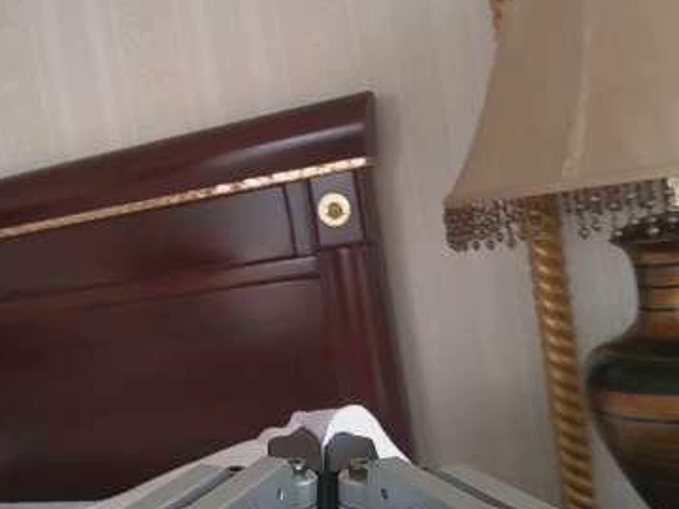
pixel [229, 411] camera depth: 1068 mm
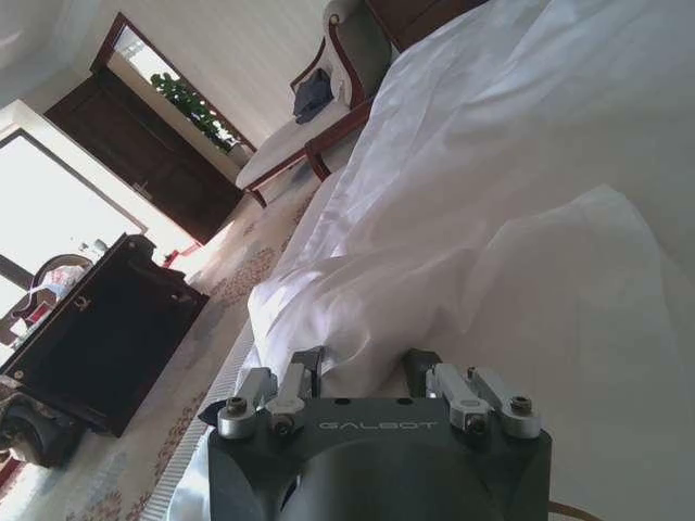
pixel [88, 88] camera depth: 4325 mm
